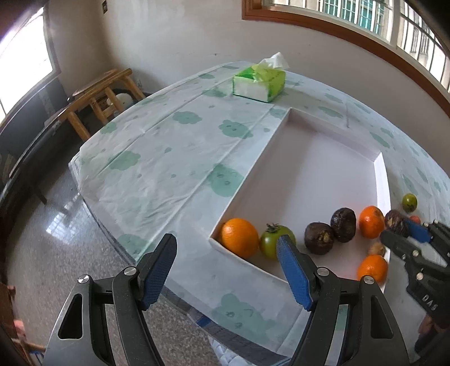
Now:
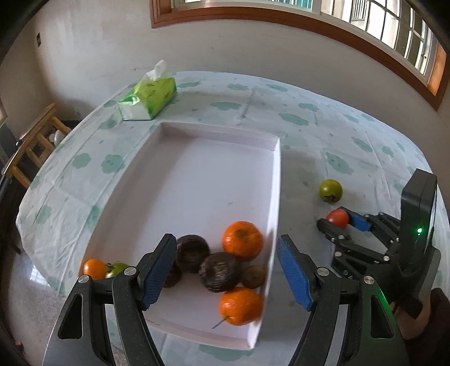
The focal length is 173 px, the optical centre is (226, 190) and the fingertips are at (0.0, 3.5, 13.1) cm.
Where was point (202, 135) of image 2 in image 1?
[325, 132]
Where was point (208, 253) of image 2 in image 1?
[355, 226]
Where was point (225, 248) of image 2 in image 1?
[363, 225]
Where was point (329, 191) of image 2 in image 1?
[410, 202]
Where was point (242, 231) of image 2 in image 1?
[377, 212]
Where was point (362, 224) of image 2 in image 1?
[423, 235]
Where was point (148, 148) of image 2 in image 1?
[282, 127]
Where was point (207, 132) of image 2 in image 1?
[330, 130]
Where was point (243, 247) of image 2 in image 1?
[379, 224]
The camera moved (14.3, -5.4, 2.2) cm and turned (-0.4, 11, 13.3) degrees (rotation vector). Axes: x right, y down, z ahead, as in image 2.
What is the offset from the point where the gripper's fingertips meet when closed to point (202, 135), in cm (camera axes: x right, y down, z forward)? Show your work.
In image 1: (325, 132)
Lens distortion: too large to triangulate
Depth by eye: about 28.7 cm
Right of the camera: about -4.0 cm
Down from the camera: about -9.5 cm
Offset = (right, down, depth) - fingertips = (-4.0, -9.5, 28.7) - (0.0, 3.5, 13.1) = (-4.0, -13.0, 15.6) cm
If I closed now, would that point be between the fingertips? no
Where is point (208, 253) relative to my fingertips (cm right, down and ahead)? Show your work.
In image 1: (355, 226)
Lens distortion: too large to triangulate
Depth by eye: about 16.3 cm
Right of the camera: about -1.8 cm
Down from the camera: about 6.2 cm
Offset = (right, down, depth) - fingertips = (-1.8, 6.2, 16.3) - (0.0, 3.5, 13.1) = (-1.8, 2.7, 3.2) cm
If I closed now, would that point be between the fingertips? no
